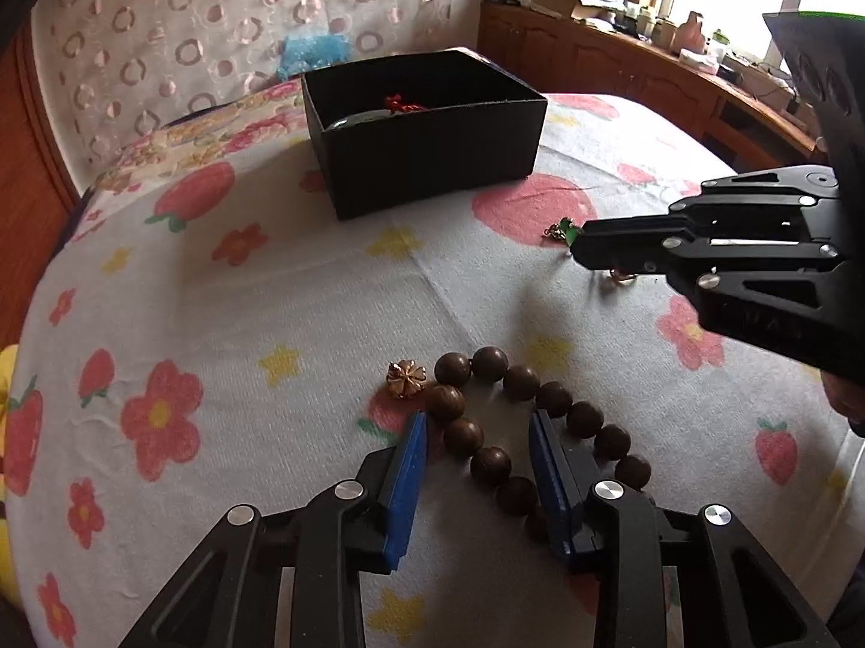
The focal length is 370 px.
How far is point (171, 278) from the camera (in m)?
0.155
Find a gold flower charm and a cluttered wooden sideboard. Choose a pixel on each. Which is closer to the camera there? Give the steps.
Gold flower charm: at (407, 379), depth ≈ 13.4 cm
Cluttered wooden sideboard: at (630, 59), depth ≈ 106.4 cm
Depths: 13.4 < 106.4
Closer: gold flower charm
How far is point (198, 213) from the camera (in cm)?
18.6
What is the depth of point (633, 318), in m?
0.168
